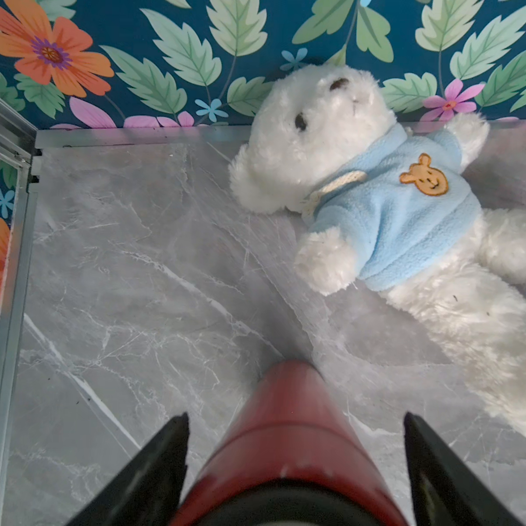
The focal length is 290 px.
Give the along-axis distance from the fingertip plane to the cloth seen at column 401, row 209. 129 mm ahead.
Relative to the gripper's current aim, how far over and up or down is the cloth? 67 mm right and 30 mm up.
